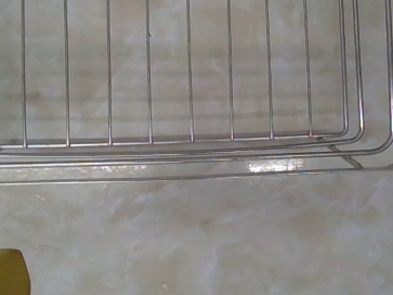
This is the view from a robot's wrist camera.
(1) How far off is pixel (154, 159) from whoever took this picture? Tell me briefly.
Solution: Looks like 34.1 centimeters.
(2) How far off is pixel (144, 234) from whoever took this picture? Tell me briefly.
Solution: Looks like 34.5 centimeters.
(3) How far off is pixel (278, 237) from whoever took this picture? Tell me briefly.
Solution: Looks like 34.6 centimeters.
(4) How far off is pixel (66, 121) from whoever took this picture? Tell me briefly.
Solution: Looks like 34.0 centimeters.
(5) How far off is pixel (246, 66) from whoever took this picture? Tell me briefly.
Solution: Looks like 34.0 centimeters.
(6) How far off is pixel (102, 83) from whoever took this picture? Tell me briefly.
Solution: Looks like 34.0 centimeters.
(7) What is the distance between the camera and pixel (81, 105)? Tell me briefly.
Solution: Depth: 34.0 centimeters.
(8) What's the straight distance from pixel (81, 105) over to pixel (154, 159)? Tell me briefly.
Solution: Looks like 7.1 centimeters.
